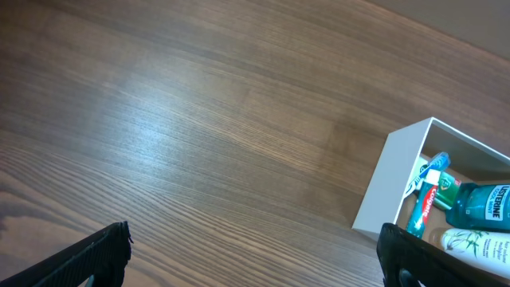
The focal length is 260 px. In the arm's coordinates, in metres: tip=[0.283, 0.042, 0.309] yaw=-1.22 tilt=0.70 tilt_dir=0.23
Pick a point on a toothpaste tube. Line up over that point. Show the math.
Toothpaste tube: pixel (418, 219)
Going straight down, the gripper lands at: (232, 212)
Error right in the picture ≈ 0.294 m
Error up in the picture ≈ -0.009 m
Picture right, in the arm's axes = (cos(yaw), sin(yaw)) = (cos(-1.22), sin(-1.22)) = (0.344, -0.939)
Picture up, in the arm's axes = (-sin(yaw), cos(yaw)) = (0.939, 0.344)
Move = error right × picture right + error up × picture up = 0.294 × (0.344, -0.939) + (-0.009) × (0.939, 0.344) = (0.093, -0.279) m
Goal = tip + move = (0.283, 0.042) + (0.093, -0.279) = (0.376, -0.237) m
Length of the move = √(0.093² + (-0.279)²) = 0.294 m
Lined up before moving (within 0.02 m)? 0.294 ≥ 0.02, so no
